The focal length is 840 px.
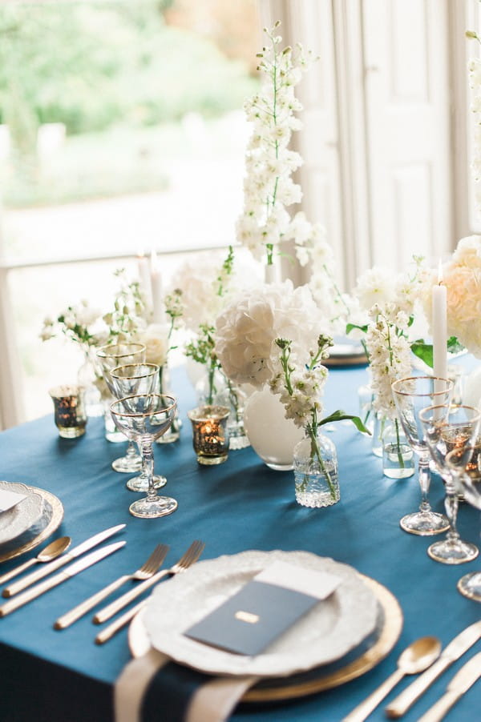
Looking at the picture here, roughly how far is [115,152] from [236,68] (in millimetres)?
1743

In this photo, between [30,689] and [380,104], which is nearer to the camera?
[30,689]

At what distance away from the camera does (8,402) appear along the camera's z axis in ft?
11.9

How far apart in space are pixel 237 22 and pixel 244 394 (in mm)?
9133

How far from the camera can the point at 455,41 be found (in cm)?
341

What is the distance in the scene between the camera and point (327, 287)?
167cm

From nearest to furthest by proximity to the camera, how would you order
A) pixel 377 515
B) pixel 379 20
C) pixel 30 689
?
pixel 30 689 → pixel 377 515 → pixel 379 20

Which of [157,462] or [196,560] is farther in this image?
[157,462]

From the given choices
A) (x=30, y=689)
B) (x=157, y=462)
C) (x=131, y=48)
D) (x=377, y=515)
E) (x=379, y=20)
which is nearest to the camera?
(x=30, y=689)

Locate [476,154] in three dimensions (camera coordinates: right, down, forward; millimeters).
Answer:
(390, -342, 1396)

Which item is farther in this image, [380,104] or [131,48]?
[131,48]

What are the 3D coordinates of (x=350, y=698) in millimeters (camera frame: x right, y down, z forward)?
(110, 338, 846)

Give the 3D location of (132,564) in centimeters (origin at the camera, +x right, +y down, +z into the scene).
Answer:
(-15, 28, 115)

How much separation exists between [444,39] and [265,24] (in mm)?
731

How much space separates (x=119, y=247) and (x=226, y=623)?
874 centimetres

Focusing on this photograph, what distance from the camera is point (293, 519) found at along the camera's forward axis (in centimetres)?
125

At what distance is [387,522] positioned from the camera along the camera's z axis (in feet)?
4.00

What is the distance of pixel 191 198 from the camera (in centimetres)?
1032

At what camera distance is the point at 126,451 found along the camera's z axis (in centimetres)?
161

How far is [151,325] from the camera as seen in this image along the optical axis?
1654mm

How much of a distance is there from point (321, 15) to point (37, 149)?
648cm

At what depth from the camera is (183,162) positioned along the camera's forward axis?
10.3 m

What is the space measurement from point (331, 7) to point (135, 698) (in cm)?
301
